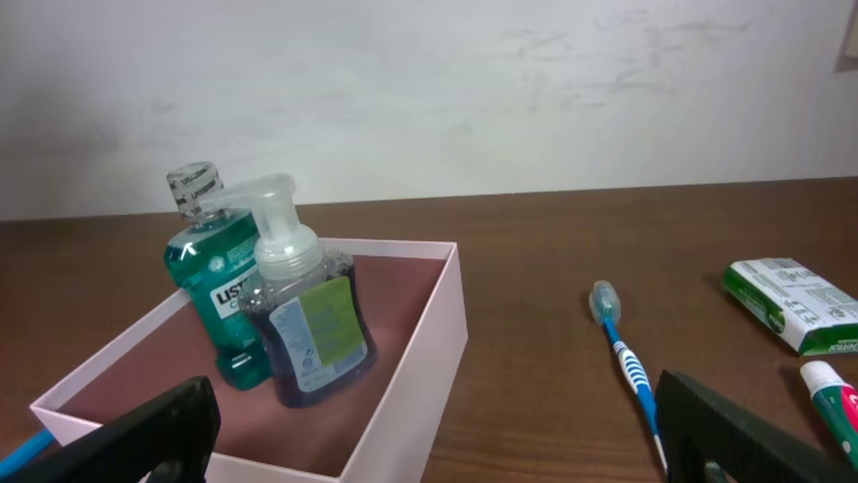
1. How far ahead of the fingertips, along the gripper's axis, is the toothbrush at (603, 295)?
About 23.6 cm along the axis.
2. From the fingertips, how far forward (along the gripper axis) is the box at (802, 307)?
Around 18.8 cm forward.
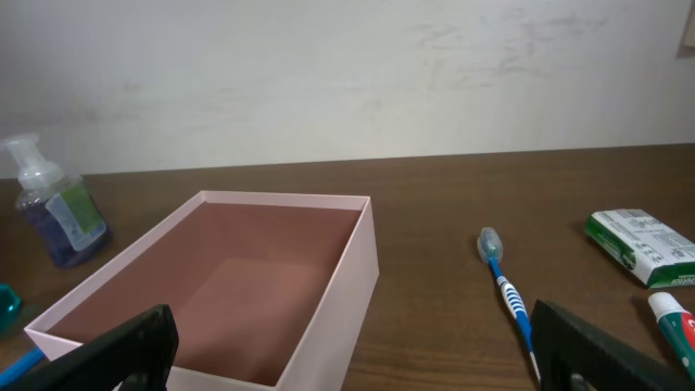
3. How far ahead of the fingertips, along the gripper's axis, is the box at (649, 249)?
About 18.8 cm along the axis.
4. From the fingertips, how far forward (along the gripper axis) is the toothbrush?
Around 23.6 cm forward.
